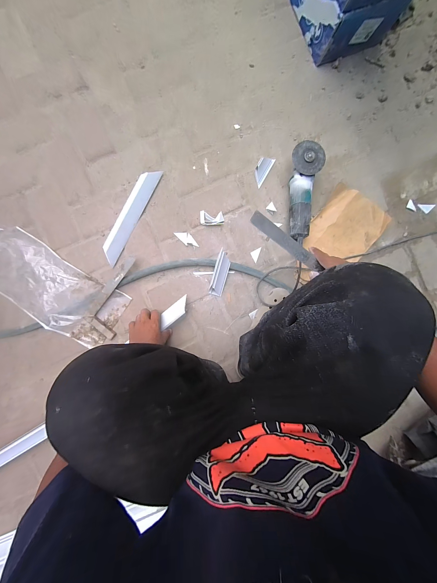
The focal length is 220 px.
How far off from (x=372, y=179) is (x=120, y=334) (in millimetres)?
967

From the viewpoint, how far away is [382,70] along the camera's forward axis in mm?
698

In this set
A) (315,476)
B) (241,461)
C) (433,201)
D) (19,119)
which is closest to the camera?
(315,476)

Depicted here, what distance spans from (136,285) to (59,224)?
29.7 centimetres

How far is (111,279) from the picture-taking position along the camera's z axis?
63.8 cm

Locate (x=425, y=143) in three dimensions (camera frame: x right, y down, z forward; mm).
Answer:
(670, -481, 698)

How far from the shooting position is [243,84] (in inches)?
26.93

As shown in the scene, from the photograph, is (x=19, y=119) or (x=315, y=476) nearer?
(x=315, y=476)

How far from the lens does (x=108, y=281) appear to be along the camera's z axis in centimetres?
63.8

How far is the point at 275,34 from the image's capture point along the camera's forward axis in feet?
2.198

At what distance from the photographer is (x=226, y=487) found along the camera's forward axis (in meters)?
0.226

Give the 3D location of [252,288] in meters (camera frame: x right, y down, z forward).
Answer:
(0.108, -0.008, 0.685)

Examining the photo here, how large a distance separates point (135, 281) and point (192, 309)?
197mm

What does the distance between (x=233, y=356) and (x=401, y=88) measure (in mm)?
1023

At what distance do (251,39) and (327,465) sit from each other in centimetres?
106.2

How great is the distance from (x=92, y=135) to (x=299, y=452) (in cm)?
88.4

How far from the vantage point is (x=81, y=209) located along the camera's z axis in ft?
2.149

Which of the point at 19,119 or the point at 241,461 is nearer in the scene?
the point at 241,461

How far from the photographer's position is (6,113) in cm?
63.6

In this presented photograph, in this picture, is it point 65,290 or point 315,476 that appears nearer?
point 315,476

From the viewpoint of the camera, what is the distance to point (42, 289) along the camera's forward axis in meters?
0.644

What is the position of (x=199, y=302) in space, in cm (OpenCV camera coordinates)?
(-6.2, 3.6, 69.9)

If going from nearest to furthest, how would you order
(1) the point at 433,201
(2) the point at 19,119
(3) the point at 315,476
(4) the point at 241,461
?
(3) the point at 315,476 → (4) the point at 241,461 → (2) the point at 19,119 → (1) the point at 433,201
